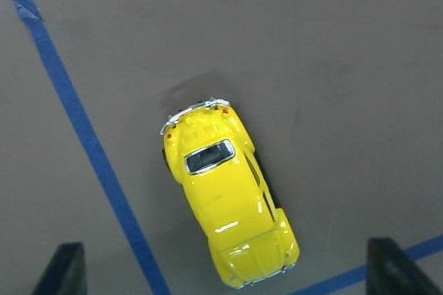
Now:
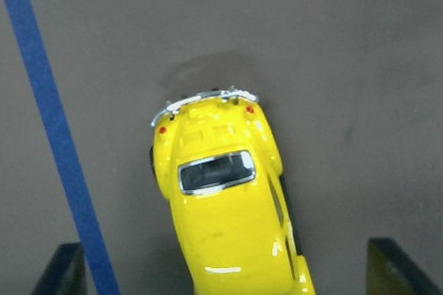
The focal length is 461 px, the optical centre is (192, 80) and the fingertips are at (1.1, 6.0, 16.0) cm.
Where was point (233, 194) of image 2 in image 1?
[223, 169]
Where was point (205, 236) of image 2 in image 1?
[209, 200]
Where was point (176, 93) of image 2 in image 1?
[173, 108]
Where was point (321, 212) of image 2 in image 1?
[288, 174]
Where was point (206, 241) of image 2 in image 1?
[210, 203]
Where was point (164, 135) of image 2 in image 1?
[170, 138]
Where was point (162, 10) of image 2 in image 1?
[154, 52]
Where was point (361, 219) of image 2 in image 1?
[317, 175]
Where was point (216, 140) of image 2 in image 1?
[206, 135]
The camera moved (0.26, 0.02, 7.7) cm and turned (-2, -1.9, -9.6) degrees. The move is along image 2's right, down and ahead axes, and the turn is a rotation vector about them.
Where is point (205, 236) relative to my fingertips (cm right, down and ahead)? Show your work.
Same point in image 1: (209, 200)
Lens distortion: small
With the camera's turn undone = (209, 200) rotated by (2, 1.9, 9.6) degrees = (205, 186)
Disparity in y = 186 - 236 = -50 px
Pixels from centre = 186 - 80 = 106 px
Depth = (focal length * move down - pixels from centre * move ahead) / disparity = (461 * 0.02 - 106 * 7.7) / (-50) = (9.22 - 816.2) / (-50) = -806.98 / (-50) = 16.1 cm
Right of the camera = (x - centre x) * depth / focal length = (205 - 192) * 16.1 / 461 = 0.5 cm
Down from the camera = (y - centre y) * depth / focal length = (236 - 80) * 16.1 / 461 = 5.4 cm
From the fingertips = (right, down, depth) - fingertips = (0.5, 5.4, 16.1) - (1.1, 6.0, 16.0) = (-0.6, -0.6, 0.1) cm
Would closing now pinch that exact spot? yes
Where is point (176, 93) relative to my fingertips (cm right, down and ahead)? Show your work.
Same point in image 1: (173, 108)
Lens distortion: small
With the camera's turn undone = (173, 108) rotated by (2, 1.9, 9.6) degrees = (185, 90)
Disparity in x = 185 - 176 = 9 px, too small to triangulate
Depth by eye ~ 18.4 cm
Right of the camera = (x - centre x) * depth / focal length = (176 - 192) * 18.4 / 461 = -0.6 cm
Down from the camera = (y - centre y) * depth / focal length = (93 - 80) * 18.4 / 461 = 0.5 cm
From the fingertips = (right, down, depth) - fingertips = (-0.6, 0.5, 18.4) - (1.1, 6.0, 16.0) = (-1.7, -5.5, 2.4) cm
Would closing now pinch that exact spot? no
